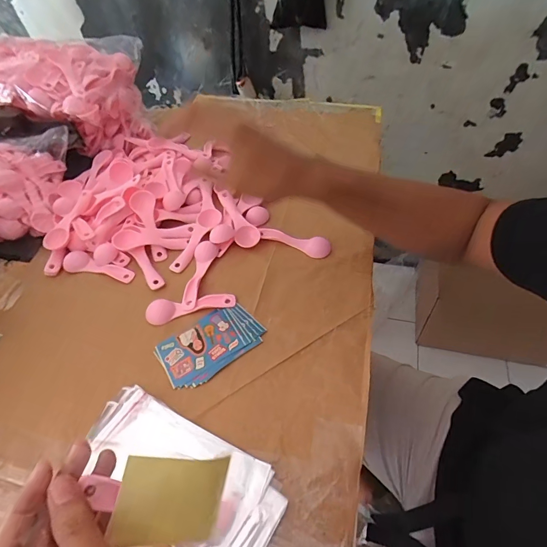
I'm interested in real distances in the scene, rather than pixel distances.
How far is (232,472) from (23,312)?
349mm

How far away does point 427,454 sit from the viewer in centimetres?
52.7

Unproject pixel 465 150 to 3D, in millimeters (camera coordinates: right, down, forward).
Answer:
(638, -410, 1186)

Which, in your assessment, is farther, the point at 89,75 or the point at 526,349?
the point at 526,349

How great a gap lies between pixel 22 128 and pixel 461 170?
1262 mm

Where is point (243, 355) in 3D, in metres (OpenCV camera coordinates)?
(-0.034, 0.094, 0.410)

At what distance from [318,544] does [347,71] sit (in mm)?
1132

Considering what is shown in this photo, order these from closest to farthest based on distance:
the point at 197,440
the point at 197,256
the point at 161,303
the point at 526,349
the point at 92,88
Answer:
the point at 197,440 < the point at 161,303 < the point at 197,256 < the point at 92,88 < the point at 526,349

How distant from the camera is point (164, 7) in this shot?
1.025 m

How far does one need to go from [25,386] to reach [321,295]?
364mm

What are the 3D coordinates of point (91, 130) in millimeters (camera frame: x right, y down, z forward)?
(-323, -253, 632)

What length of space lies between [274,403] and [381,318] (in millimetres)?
1186

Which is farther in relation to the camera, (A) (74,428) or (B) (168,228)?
(B) (168,228)

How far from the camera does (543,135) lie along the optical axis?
3.618ft

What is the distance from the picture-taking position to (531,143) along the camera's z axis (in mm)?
1126

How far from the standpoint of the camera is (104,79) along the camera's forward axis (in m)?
0.608

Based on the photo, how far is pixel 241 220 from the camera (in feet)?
1.718

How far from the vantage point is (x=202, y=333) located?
0.427 meters

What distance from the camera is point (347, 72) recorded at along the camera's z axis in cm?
105.2

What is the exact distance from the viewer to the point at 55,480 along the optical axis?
0.224 m

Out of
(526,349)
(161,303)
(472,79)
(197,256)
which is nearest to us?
(161,303)

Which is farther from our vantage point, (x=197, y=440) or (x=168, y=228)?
(x=168, y=228)

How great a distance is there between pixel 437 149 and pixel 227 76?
0.731 meters
